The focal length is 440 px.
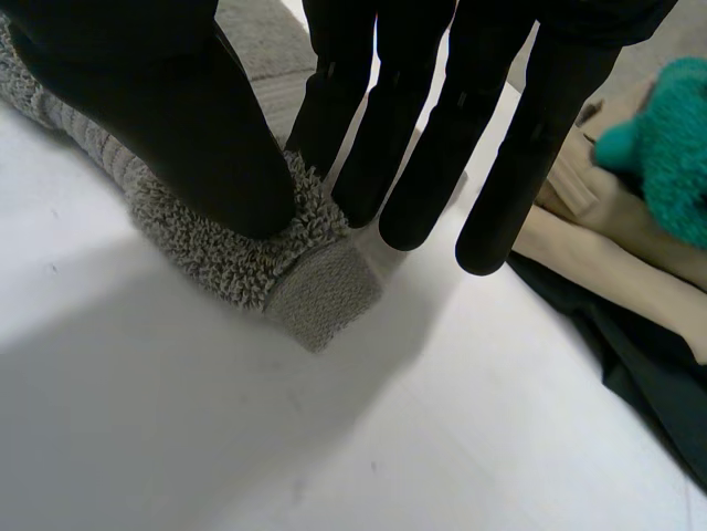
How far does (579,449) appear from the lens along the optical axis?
17.6 cm

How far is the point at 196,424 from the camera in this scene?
106 mm

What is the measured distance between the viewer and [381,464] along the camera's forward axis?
4.94 inches

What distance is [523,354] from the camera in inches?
7.73

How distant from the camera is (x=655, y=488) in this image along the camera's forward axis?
186 millimetres

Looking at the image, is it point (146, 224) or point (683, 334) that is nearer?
point (146, 224)

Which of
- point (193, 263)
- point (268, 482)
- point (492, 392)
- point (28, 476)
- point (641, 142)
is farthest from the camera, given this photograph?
point (641, 142)

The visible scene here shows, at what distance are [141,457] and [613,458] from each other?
186 mm

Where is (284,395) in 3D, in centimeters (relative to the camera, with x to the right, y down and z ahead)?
(-1.8, 3.8, 12.3)

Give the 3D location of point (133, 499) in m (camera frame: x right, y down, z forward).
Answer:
(-0.045, 0.050, 0.090)

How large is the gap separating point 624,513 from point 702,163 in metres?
0.138

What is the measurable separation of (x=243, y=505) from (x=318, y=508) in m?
0.020

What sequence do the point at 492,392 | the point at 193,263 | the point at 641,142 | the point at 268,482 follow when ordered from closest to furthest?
the point at 268,482, the point at 193,263, the point at 492,392, the point at 641,142

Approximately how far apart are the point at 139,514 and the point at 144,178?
8.7 cm

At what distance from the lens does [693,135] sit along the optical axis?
174mm

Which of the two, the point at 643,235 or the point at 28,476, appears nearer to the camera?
the point at 28,476

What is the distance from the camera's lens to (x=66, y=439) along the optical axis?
0.091 meters

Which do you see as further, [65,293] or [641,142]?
[641,142]

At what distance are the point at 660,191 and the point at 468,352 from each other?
0.102 metres

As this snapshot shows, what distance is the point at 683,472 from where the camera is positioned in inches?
8.01

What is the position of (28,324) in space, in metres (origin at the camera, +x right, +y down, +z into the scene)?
(-0.075, 0.015, 0.100)

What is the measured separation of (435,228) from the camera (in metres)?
0.224

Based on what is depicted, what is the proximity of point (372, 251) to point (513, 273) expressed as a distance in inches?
3.84
